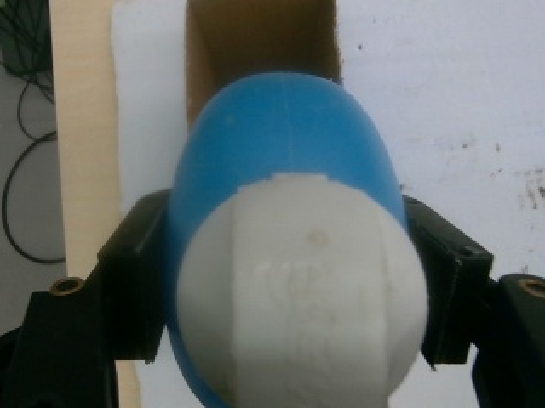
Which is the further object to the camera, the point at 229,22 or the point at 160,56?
the point at 160,56

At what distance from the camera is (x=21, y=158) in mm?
1139

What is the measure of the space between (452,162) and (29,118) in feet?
4.12

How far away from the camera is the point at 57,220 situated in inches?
44.40

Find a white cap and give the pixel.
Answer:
[302, 288]

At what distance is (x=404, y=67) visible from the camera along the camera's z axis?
0.40 m

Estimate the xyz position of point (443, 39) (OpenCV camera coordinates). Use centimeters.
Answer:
(17.7, -17.1, 39.9)

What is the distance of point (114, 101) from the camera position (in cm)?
42.0

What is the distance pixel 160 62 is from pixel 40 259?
39.63 inches

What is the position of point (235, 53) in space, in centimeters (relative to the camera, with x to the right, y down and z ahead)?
(-3.2, -13.0, 31.6)

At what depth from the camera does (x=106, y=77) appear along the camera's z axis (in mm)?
421

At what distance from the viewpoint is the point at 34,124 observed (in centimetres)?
114.2

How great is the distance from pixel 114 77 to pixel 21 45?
1045 mm

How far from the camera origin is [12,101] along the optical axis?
1.15 m

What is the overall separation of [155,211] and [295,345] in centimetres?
5.0

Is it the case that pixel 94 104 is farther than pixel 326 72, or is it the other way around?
pixel 94 104

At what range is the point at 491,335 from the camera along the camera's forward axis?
0.07m

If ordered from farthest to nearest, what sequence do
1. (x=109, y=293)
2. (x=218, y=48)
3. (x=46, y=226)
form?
(x=46, y=226) → (x=218, y=48) → (x=109, y=293)
